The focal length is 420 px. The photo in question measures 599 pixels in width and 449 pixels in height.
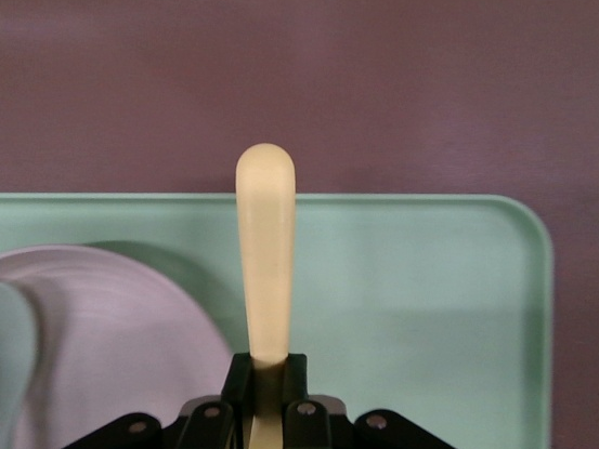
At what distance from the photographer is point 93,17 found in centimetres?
24.1

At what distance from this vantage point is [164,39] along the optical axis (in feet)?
0.79

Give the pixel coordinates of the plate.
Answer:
[111, 341]

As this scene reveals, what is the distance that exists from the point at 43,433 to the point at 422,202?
0.25 m

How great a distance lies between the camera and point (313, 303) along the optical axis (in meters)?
0.24

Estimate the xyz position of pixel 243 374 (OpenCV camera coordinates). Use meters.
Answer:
(-0.019, 0.051, 0.143)

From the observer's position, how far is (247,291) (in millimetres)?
152

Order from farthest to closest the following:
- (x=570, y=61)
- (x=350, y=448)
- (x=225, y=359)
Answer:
(x=570, y=61), (x=225, y=359), (x=350, y=448)

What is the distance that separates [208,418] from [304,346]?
0.13 metres

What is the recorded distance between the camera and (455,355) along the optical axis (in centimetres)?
23.7

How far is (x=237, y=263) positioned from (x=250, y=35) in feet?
0.43

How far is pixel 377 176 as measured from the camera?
23.8 cm

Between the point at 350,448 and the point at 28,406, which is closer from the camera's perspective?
the point at 350,448

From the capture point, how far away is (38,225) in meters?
0.24

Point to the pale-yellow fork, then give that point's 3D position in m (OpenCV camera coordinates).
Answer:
(267, 254), at (-0.011, 0.011, 0.148)

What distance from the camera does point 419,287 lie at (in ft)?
0.78

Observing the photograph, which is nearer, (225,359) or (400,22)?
(225,359)

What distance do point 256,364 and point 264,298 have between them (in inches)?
0.99

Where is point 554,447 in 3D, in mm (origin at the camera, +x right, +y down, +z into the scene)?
(146, 128, 239)
